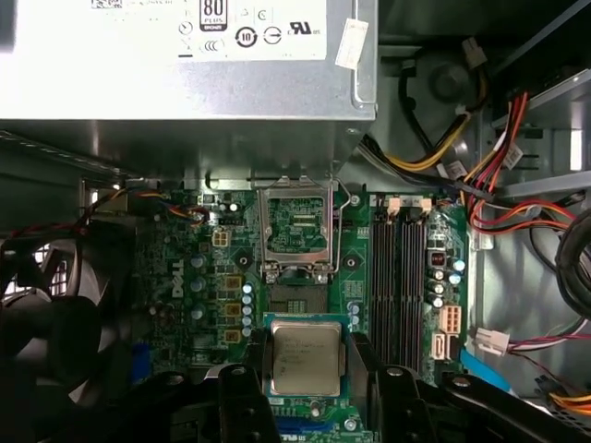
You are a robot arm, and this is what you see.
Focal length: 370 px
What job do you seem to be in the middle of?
I seem to be installing or removing a processor in a desktop computer.
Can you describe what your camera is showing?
It shows the inside of an open computer case, with a silver metal box, a green circuit board, a fan, colourful cables, and a square chip between dark gripper fingers.
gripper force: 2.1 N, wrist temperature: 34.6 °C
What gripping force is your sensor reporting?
My gripper force sensor reads 2.1 N.
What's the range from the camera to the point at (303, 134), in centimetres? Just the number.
13.3
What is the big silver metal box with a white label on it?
A computer power supply
